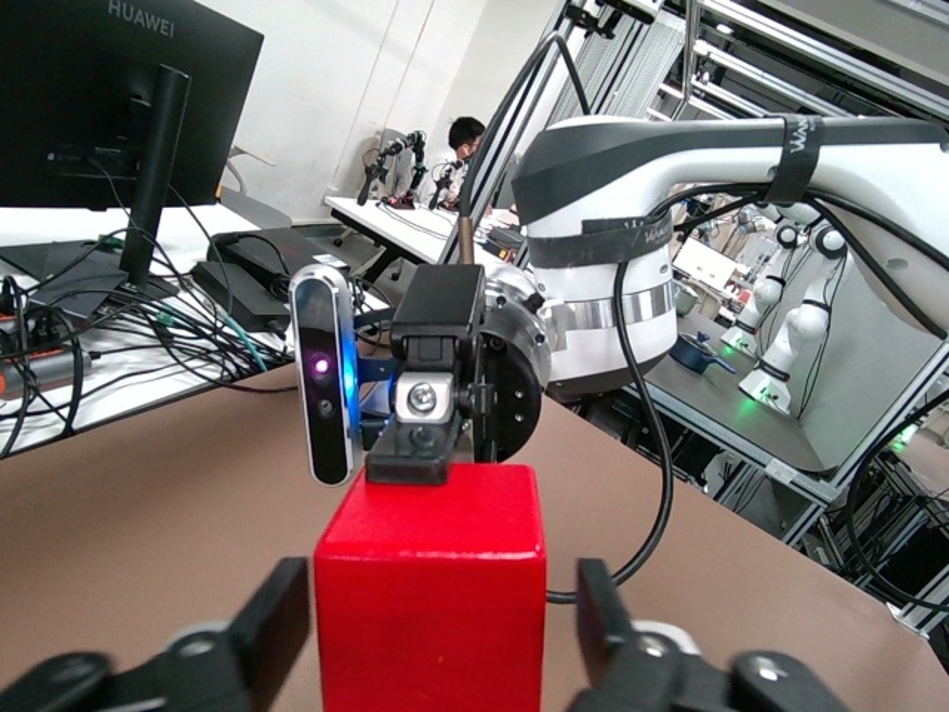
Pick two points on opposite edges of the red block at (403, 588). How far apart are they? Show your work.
Actual span ≈ 5.5 cm
Endpoints: (315, 588), (544, 588)
Span in the image = 544 − 315 = 229 px
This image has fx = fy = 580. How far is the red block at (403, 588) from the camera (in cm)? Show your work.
Depth = focal length × actual span ÷ span in the image = 580 × 5.5 ÷ 229 = 13.9 cm
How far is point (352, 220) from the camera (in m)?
2.198
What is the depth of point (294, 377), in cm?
89.6
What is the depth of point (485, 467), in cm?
17.3
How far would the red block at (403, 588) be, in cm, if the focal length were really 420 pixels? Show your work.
Depth = focal length × actual span ÷ span in the image = 420 × 5.5 ÷ 229 = 10.1 cm
